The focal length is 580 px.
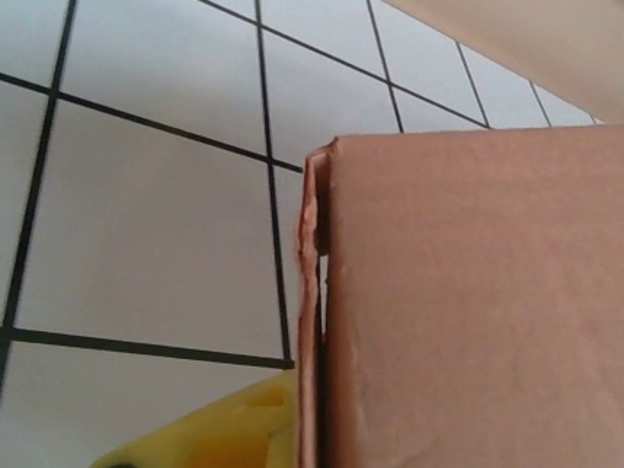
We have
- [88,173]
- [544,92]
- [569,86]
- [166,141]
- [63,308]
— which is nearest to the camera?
[63,308]

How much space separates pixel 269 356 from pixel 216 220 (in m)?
0.060

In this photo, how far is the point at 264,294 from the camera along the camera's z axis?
237mm

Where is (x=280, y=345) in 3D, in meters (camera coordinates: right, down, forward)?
(-0.013, 0.043, 0.229)

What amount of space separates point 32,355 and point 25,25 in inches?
5.52

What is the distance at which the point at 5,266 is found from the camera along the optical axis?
0.183m

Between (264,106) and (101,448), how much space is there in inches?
7.11

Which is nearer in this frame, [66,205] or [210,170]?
[66,205]

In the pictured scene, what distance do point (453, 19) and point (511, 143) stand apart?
471mm

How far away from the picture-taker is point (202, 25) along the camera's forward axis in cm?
29.8

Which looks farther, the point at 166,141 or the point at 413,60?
the point at 413,60

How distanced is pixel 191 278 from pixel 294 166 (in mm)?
90

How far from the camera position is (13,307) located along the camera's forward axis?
17.9 centimetres

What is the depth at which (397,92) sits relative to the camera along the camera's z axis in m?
0.380

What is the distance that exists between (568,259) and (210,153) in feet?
0.700

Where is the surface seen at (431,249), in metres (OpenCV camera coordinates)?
(0.012, 0.002, 0.061)

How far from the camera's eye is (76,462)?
0.554 feet

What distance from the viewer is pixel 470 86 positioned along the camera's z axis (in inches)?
17.77

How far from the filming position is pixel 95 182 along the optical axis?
21.6cm

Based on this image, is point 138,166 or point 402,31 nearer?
point 138,166

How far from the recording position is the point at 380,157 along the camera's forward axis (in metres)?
0.068

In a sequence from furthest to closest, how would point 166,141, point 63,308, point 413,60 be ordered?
point 413,60, point 166,141, point 63,308

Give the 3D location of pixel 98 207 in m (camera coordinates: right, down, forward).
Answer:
(-0.079, -0.010, 0.212)
